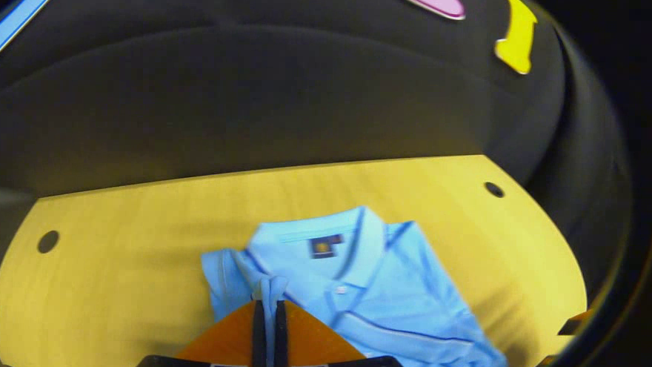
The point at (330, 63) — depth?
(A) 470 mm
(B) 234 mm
B
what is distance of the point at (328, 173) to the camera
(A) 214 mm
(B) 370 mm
B
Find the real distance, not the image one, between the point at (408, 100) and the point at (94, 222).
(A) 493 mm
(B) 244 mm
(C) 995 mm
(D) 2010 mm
A
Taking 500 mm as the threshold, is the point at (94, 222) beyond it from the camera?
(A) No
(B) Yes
A
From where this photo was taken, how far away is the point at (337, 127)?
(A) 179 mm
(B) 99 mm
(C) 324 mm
C
